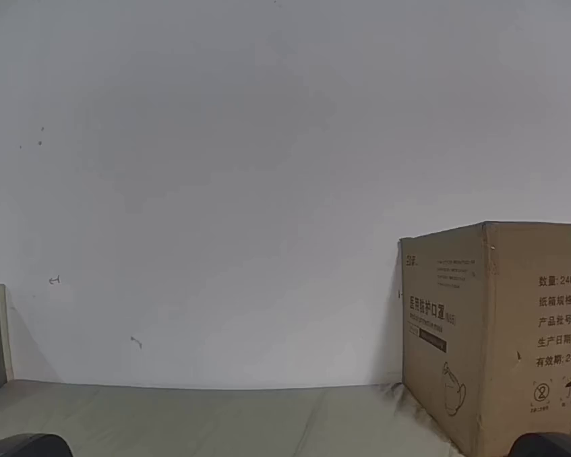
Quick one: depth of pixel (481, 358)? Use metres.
The range from the camera to pixel (481, 358) is 0.658 metres.
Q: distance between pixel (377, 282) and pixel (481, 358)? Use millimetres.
Going straight from pixel (377, 282) to pixel (481, 358) covers 611 millimetres.
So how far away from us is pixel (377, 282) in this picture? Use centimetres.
Pixel (377, 282) has a depth from the camera of 126.0 centimetres.
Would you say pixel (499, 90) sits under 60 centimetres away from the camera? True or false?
false
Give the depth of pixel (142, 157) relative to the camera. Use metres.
Looking through the camera, pixel (142, 157) is about 1.303 metres away.
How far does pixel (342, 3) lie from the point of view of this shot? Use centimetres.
Seen from the camera, pixel (342, 3) lies at a depth of 135.9 centimetres.
